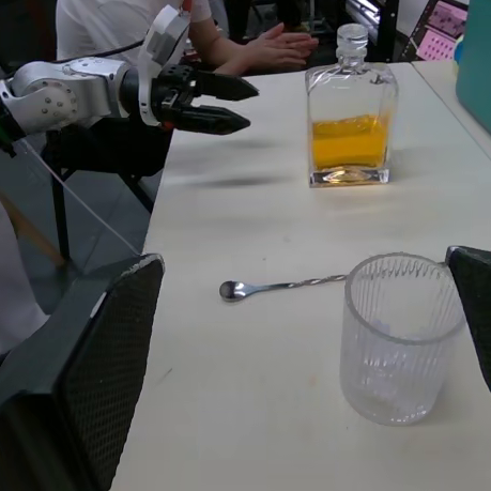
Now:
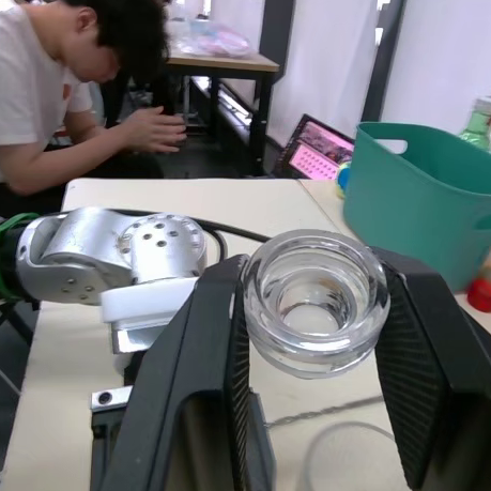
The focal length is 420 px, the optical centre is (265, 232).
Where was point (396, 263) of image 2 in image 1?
on the gripper
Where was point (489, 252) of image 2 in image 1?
out of view
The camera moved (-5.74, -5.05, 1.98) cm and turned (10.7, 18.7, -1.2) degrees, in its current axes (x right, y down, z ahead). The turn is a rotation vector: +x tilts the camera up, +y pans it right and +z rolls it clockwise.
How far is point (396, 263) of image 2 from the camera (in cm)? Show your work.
In image 1: it moves with the camera, so can't triangulate
Depth ≈ 8.2 cm
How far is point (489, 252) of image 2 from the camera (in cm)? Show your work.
In image 1: out of view, so can't triangulate
Depth ≈ 52.6 cm
